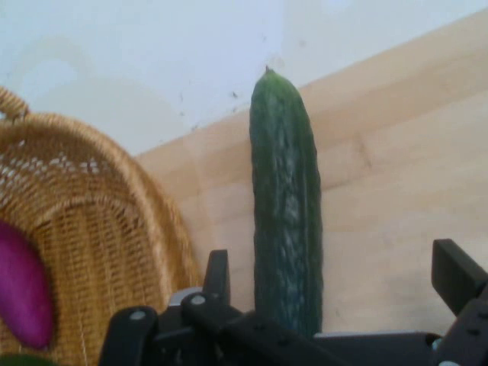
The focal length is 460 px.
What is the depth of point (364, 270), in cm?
27.5
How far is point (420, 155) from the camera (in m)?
0.274
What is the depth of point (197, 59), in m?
0.369
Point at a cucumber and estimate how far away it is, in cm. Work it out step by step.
Pixel: (285, 213)
Endpoints: (254, 204), (320, 202)
Size in the image = √((320 − 254)² + (204 − 202)²) = 66 px
Physical size ≈ 3.8 cm
Depth = focal length × physical size ÷ size in the image = 460 × 3.8 ÷ 66 = 26.5 cm
